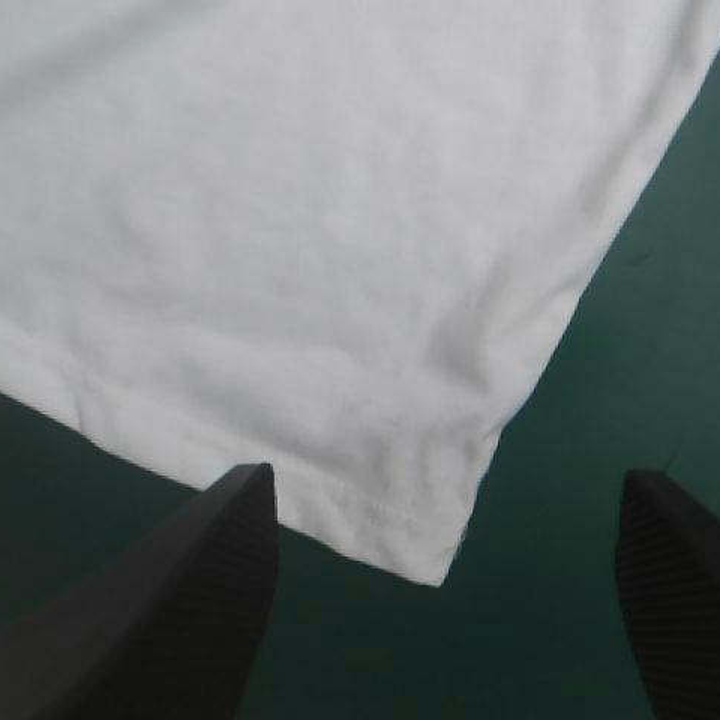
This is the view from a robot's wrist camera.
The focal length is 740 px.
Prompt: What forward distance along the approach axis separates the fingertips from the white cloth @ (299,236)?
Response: 12.9 centimetres.

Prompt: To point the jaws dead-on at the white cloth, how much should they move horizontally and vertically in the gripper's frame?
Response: Left: 4.7 centimetres; up: 1.6 centimetres.

